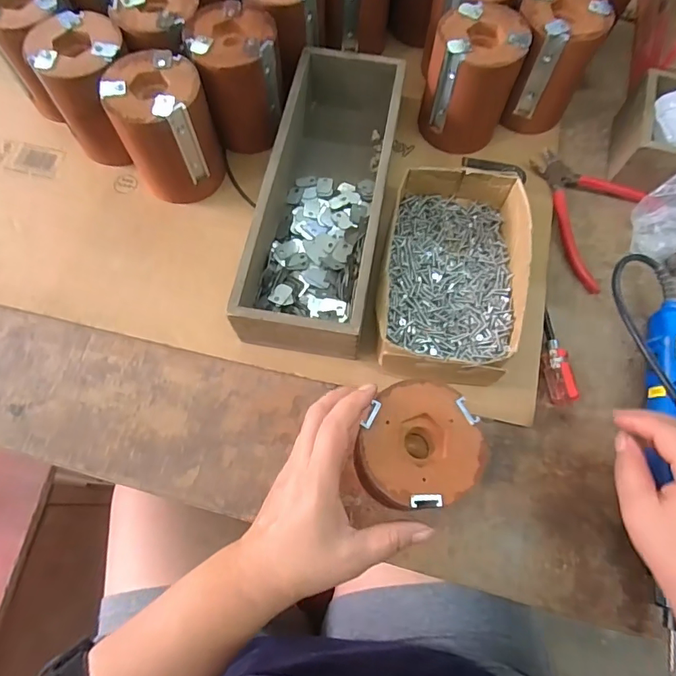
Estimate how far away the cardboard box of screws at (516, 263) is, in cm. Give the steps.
Opposite edges: (453, 169), (453, 383)
Physical size ≈ 18.3 cm
Size in the image = 383 - 169 = 214 px
Focal length ≈ 460 px
Distance from the camera = focal length × physical size / size in the image = 460 × 18.3 / 214 = 39.3 cm
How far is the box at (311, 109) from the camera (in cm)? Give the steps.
Opposite edges: (339, 51), (288, 350)
Physical size ≈ 27.4 cm
Size in the image = √((339 - 288)² + (350 - 51)²) = 303 px
Distance from the camera = focal length × physical size / size in the image = 460 × 27.4 / 303 = 41.6 cm
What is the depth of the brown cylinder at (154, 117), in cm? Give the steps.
Opposite edges: (129, 53), (203, 200)
Physical size ≈ 14.7 cm
Size in the image = √((203 - 129)² + (200 - 53)²) = 165 px
Distance from the camera = focal length × physical size / size in the image = 460 × 14.7 / 165 = 41.0 cm
